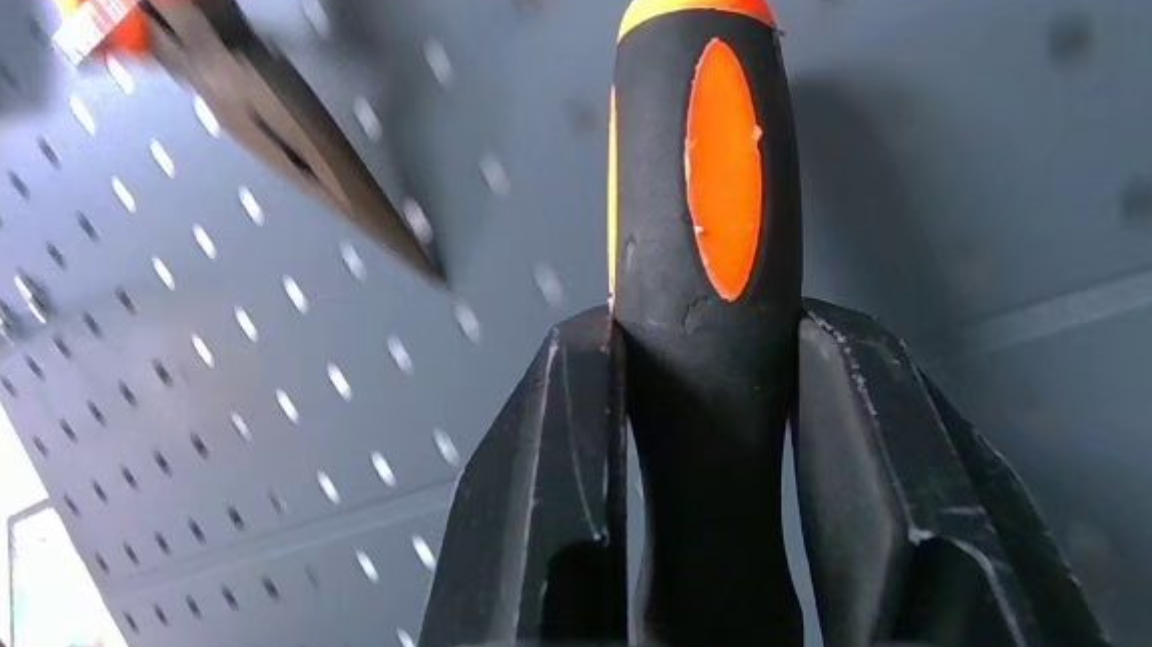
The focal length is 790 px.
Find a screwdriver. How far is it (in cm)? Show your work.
Location: (698, 277)
Edges: (616, 324), (798, 324)
Size in pixels = 798 - 616 = 182 px
True size: about 2.1 cm
Distance from the camera = focal length * true size / size in pixels = 790 * 2.1 / 182 = 9.1 cm
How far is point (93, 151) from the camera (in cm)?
21.8
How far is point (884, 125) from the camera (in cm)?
13.0
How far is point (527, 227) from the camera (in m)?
0.165
